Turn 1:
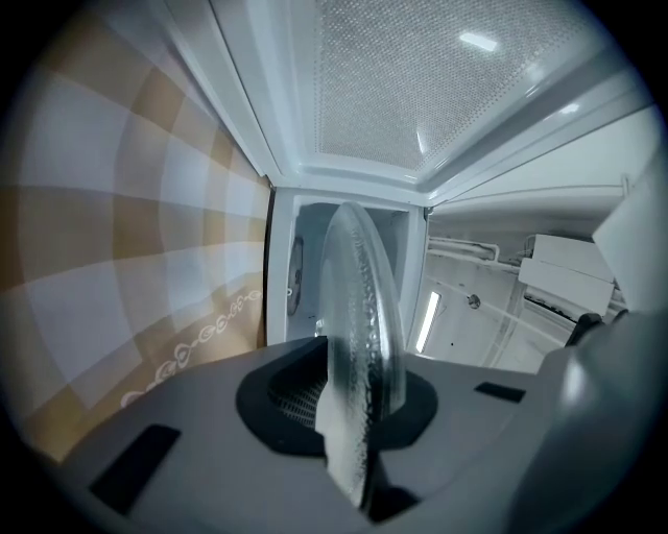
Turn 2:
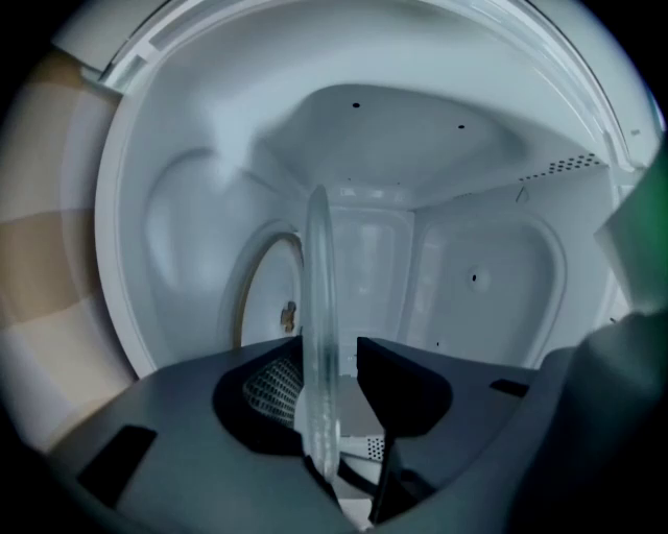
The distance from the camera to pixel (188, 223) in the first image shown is 82 mm.
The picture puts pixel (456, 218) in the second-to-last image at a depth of 2005 mm.
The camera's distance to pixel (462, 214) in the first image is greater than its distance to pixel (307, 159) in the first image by 1559 mm.
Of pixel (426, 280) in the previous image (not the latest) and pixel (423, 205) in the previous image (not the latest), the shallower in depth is pixel (423, 205) in the previous image (not the latest).
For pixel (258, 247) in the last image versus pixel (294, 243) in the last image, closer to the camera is pixel (258, 247) in the last image.
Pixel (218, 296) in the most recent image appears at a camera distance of 66 mm.
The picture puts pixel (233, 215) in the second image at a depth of 68 mm.
